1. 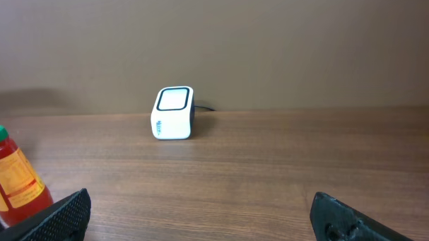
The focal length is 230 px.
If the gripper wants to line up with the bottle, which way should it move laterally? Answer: left
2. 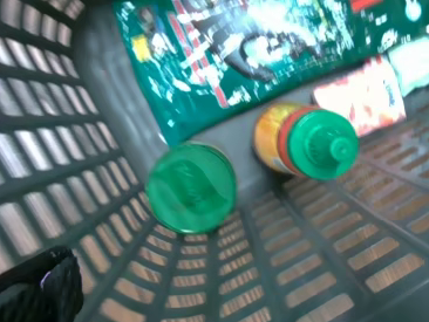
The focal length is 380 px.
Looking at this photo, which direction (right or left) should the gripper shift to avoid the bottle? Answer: left
